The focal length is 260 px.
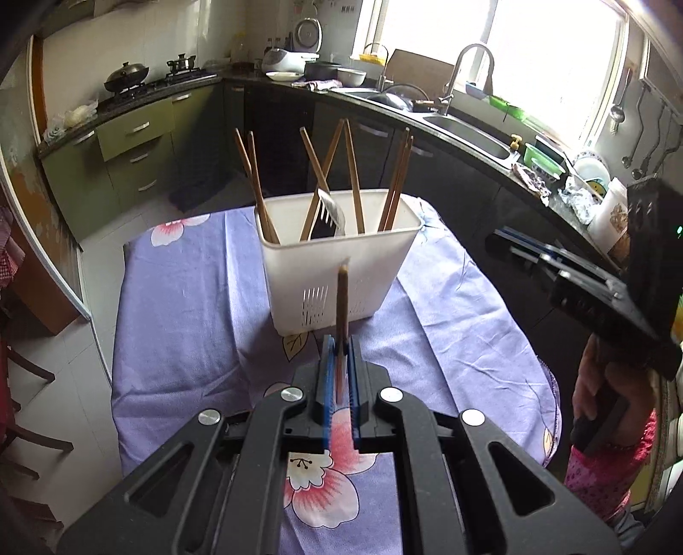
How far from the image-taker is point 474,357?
328 millimetres

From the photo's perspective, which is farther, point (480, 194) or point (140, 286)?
point (480, 194)

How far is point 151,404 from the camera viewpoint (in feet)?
0.732

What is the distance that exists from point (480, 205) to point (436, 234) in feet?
1.274

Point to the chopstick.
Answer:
(342,299)

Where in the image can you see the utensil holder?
(337, 273)

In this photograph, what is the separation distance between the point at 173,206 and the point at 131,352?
1643mm

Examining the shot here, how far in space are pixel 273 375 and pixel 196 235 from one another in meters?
0.275

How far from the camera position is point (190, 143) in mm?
1368

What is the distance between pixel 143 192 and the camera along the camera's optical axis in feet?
4.364

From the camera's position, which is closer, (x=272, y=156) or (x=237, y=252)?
(x=237, y=252)

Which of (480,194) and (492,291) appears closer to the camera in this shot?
(492,291)

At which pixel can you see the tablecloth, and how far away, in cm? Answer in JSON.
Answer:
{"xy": [192, 299], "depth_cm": 32.3}

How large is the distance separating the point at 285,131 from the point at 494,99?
1064 millimetres

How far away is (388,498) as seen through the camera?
0.670ft

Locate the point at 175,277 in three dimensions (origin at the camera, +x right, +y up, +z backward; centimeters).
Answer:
(-24.4, 0.4, -33.9)

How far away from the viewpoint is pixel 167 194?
150.5cm

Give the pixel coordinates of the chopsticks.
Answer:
(354, 179)

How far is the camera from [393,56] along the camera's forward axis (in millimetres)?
1043

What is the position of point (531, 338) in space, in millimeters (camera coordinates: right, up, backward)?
(736, -226, -791)

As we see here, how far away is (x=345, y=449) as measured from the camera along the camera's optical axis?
0.238m
